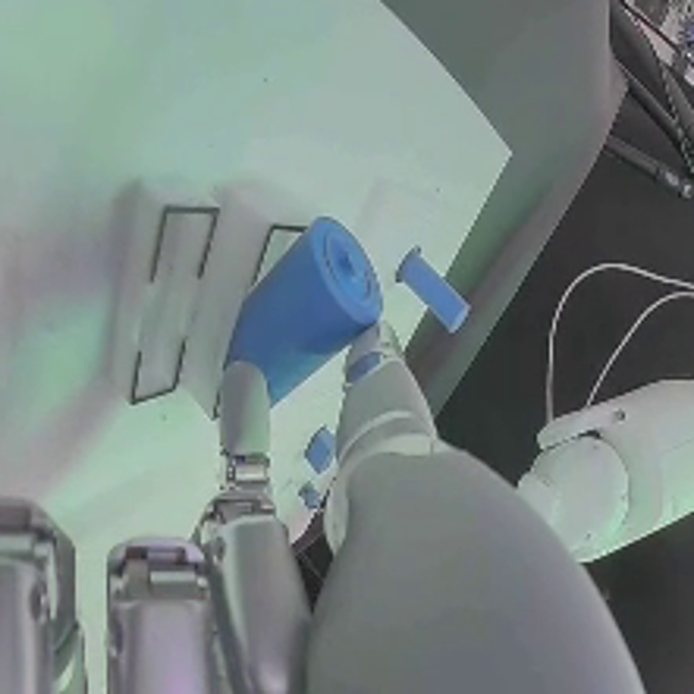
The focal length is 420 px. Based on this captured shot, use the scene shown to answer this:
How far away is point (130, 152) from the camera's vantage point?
0.324 feet

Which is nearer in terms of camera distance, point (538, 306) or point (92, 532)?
point (92, 532)

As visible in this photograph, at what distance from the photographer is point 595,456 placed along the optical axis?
1.073 feet

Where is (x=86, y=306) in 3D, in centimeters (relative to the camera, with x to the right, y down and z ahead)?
(-7.3, -1.3, 10.9)

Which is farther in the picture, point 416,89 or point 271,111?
point 416,89

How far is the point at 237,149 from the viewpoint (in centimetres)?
12.6

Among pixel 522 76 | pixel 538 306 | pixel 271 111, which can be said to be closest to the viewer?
pixel 271 111

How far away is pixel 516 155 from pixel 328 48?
0.241m

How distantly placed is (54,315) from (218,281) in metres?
0.050

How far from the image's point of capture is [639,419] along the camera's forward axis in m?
0.334

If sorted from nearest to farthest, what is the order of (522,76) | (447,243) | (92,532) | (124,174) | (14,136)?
(14,136) → (124,174) → (92,532) → (522,76) → (447,243)

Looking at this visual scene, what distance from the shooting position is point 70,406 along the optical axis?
0.119m

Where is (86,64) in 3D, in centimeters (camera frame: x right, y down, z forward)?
(-5.5, -5.4, 7.9)

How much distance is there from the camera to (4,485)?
107 mm

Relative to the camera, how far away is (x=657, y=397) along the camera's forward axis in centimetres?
34.4

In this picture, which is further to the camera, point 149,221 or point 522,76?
point 522,76

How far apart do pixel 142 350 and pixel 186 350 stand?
0.018 m

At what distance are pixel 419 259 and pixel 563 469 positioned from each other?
8.06 inches

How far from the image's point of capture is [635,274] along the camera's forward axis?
2.020ft

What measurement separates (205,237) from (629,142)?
759 millimetres

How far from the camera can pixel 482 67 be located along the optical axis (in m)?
0.213

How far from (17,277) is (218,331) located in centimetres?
6.7

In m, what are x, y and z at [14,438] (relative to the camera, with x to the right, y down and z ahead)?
(-0.102, 0.016, 0.104)
